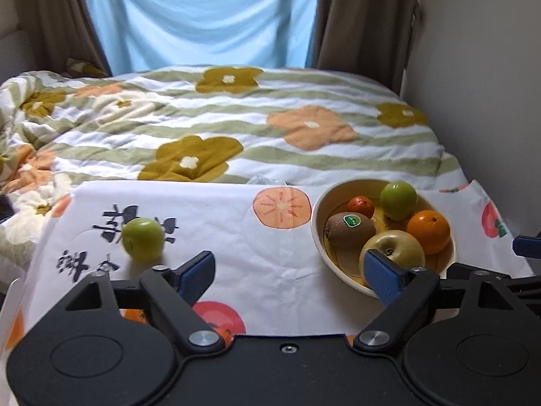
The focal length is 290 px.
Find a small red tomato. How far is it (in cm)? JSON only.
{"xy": [362, 205], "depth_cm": 36.4}
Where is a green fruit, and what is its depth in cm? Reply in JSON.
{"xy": [142, 234], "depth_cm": 28.7}
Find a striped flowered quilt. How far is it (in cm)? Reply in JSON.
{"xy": [56, 133], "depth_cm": 77.4}
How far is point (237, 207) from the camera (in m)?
0.39
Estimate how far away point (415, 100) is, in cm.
130.4
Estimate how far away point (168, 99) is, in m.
0.99
